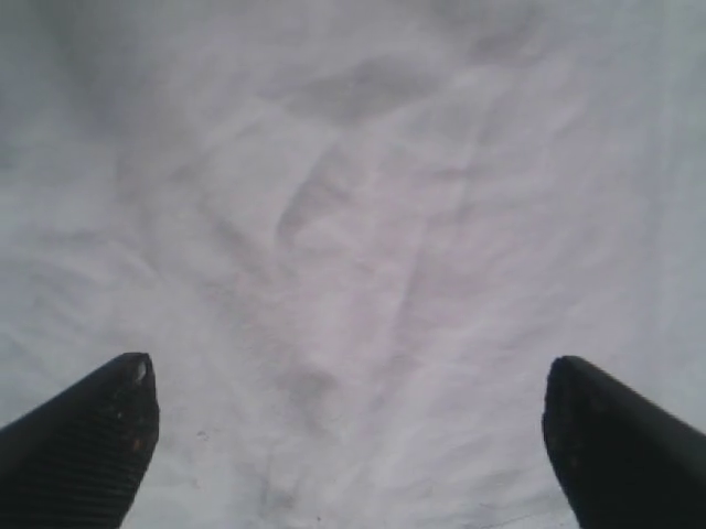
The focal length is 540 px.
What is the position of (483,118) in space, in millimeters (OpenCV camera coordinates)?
(40, -38, 166)

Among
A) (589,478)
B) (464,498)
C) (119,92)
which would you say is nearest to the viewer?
(589,478)

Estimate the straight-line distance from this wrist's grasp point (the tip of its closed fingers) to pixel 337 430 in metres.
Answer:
0.079

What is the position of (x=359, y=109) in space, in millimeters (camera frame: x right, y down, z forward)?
(2, -40, 163)

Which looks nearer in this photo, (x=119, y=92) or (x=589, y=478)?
(x=589, y=478)

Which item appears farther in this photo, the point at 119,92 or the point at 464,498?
the point at 464,498

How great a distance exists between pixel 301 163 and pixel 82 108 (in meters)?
0.064

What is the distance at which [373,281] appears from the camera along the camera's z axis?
0.583 feet

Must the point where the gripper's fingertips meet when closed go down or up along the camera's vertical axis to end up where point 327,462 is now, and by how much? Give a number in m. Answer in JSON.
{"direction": "down", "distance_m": 0.046}

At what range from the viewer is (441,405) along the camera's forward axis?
0.627 ft

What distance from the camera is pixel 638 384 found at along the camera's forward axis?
7.64 inches

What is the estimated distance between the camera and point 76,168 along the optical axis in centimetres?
16.2

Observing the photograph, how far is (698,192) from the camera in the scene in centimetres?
17.7

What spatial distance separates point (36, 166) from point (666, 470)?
0.169 metres

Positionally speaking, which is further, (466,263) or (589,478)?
(466,263)

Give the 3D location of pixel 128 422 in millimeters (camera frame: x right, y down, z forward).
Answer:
(-42, 34, 105)

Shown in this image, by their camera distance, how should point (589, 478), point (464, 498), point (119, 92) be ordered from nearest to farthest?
point (589, 478) → point (119, 92) → point (464, 498)

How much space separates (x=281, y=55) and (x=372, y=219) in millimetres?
56

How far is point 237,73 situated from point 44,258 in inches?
3.23

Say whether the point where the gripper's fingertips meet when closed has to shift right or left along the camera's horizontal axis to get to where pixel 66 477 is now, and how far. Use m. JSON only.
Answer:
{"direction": "left", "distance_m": 0.043}

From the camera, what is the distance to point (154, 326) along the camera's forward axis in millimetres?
176

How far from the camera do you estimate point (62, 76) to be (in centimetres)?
15.5

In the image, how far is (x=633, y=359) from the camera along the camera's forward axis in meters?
0.191

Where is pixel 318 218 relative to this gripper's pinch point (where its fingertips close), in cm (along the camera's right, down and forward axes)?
(-1.0, -3.9, 5.1)

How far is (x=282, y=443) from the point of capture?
0.626ft

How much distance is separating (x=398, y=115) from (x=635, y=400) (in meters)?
0.102

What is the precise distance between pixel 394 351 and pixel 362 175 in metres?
0.061
